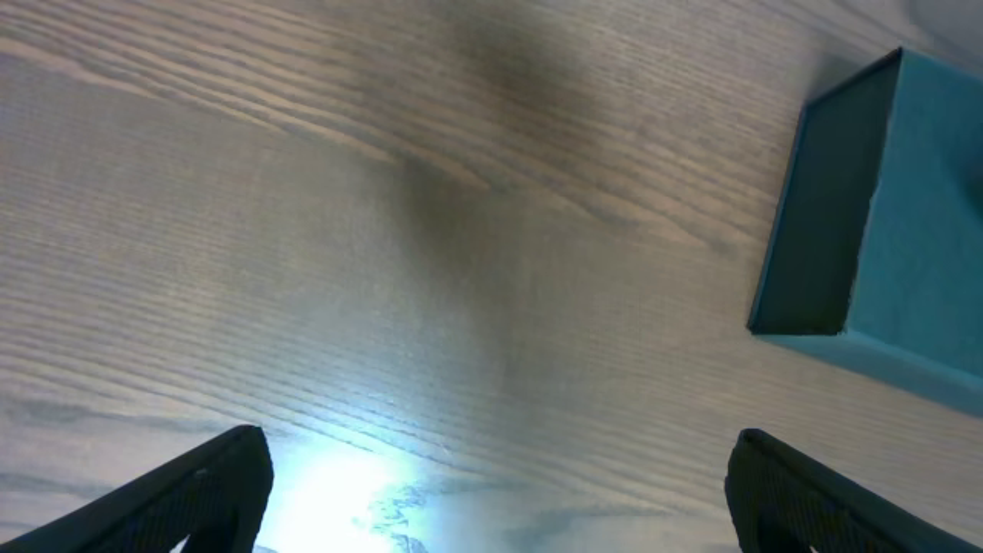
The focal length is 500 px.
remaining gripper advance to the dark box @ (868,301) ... 173mm
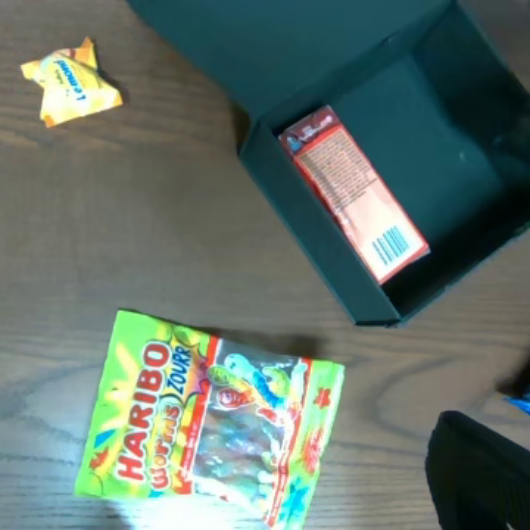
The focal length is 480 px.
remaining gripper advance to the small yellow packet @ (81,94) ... 331mm
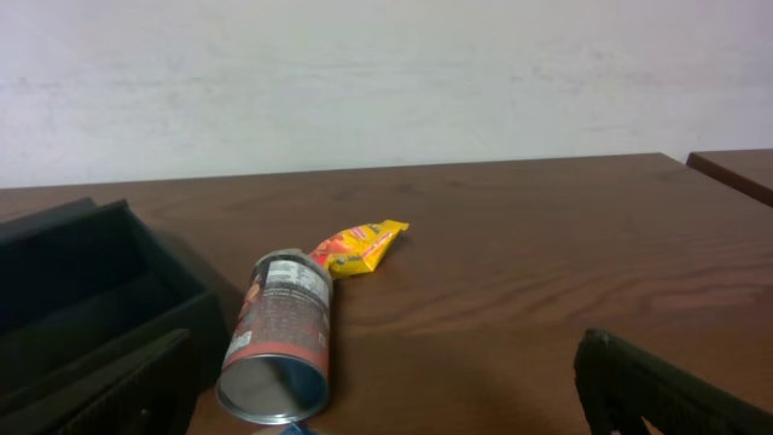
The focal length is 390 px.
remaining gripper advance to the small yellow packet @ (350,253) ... 255mm
